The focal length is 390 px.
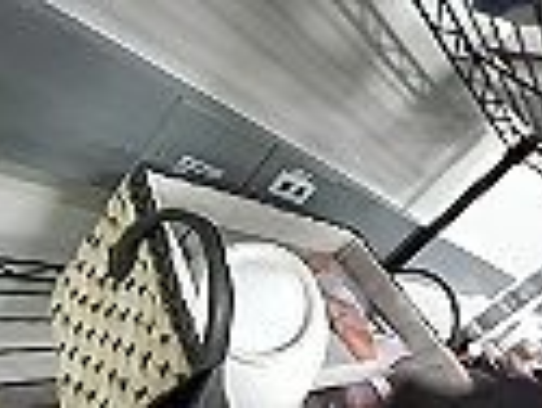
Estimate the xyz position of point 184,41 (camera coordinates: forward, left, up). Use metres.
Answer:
(0.360, 0.079, 0.149)

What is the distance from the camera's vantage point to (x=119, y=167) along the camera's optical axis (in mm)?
367

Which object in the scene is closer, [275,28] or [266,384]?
[266,384]

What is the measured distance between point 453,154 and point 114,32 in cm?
59.2

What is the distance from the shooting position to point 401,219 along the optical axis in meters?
0.686

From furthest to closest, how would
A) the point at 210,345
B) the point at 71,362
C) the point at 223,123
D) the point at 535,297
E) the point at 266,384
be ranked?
1. the point at 535,297
2. the point at 223,123
3. the point at 71,362
4. the point at 266,384
5. the point at 210,345

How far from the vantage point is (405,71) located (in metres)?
0.518

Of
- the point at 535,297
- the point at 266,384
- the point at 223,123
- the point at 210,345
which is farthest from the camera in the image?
the point at 535,297

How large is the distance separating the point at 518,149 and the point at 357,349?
1.592ft

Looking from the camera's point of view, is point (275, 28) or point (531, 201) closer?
point (275, 28)

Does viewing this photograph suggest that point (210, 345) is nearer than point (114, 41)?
Yes

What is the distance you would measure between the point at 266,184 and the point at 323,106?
0.125 m

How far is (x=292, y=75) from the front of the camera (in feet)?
1.452

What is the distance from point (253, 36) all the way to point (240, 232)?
0.206 m

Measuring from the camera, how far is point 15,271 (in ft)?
1.402

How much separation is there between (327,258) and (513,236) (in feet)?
2.680

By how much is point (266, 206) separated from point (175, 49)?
0.186 metres

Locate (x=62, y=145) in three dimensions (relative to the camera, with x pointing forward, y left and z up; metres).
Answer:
(0.329, 0.176, 0.049)

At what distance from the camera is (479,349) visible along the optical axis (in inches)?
67.24

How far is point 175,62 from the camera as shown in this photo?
37.0 centimetres

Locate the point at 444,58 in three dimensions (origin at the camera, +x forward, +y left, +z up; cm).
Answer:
(53.4, -23.7, 19.9)

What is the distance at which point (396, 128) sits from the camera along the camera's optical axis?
58.7 centimetres

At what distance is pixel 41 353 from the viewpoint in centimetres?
57.0
